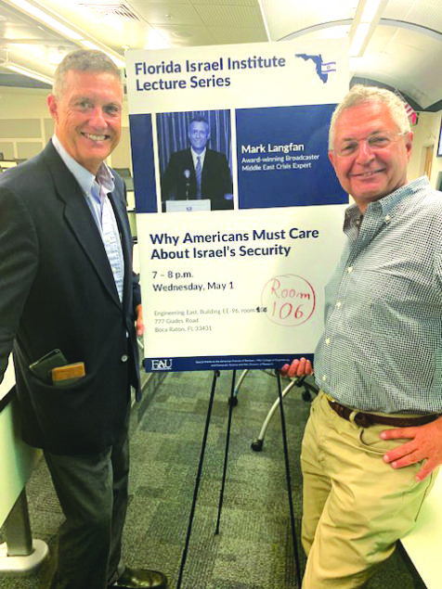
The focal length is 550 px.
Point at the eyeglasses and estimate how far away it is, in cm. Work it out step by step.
Pixel: (370, 142)
Endpoints: (335, 151), (404, 134)
Size in the image = √((404 − 335)² + (151 − 134)²) = 71 px
Real size ≈ 15.5 cm
Distance from the camera = focal length × real size ÷ size in the image = 550 × 15.5 ÷ 71 = 120.1 cm
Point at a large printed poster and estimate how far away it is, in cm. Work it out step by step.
Pixel: (235, 199)
Endpoints: (227, 366), (240, 46)
Size in the image = √((240 − 227)² + (366 − 46)²) = 320 px
Real size ≈ 79.1 cm
Distance from the camera = focal length × real size ÷ size in the image = 550 × 79.1 ÷ 320 = 136.0 cm
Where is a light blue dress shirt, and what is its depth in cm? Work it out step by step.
Pixel: (98, 210)
Endpoints: (56, 135), (121, 300)
Size in the image = √((121 − 56)² + (300 − 135)²) = 177 px
Real size ≈ 44.2 cm
Distance from the camera = focal length × real size ÷ size in the image = 550 × 44.2 ÷ 177 = 137.3 cm
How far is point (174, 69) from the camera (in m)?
1.300
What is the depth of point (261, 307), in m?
1.399
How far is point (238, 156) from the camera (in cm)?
133.0
